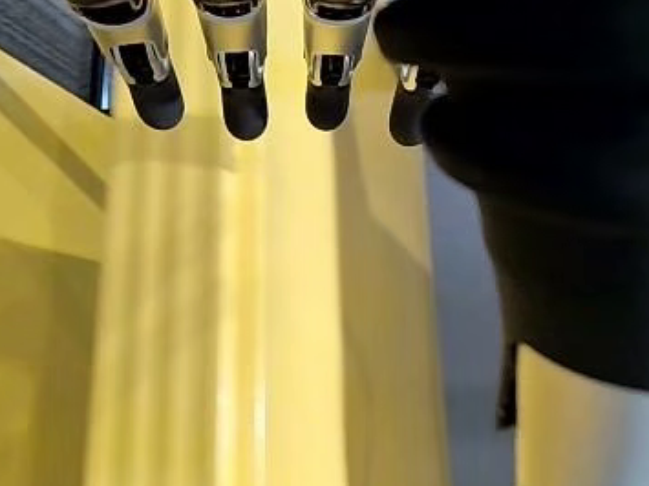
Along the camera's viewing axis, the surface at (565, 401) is 6.8 centimetres out.
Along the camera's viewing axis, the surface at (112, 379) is 13.4 centimetres out.
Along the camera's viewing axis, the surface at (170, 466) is 12.3 centimetres out.
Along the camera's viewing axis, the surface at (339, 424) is 18.8 centimetres out.
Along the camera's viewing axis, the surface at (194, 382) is 12.6 centimetres out.
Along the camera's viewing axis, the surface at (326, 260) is 19.5 centimetres out.
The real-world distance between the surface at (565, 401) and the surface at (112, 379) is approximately 10.3 centimetres.
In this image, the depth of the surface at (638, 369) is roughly 6.2 centimetres.
